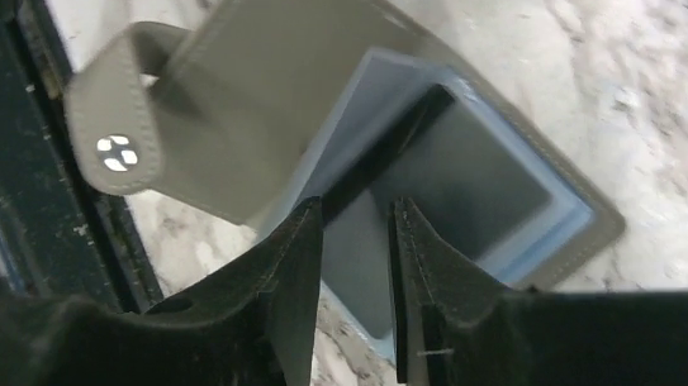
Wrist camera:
[request] If I'm looking through this camera, how far away is the grey card holder at (241,128) (centimetres)? Answer in JSON.
[reply] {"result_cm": 15.8}
[request] Which way must you shift to be aligned with the grey card holder at (241,128): left or right? Answer in JSON.
[reply] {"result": "left"}
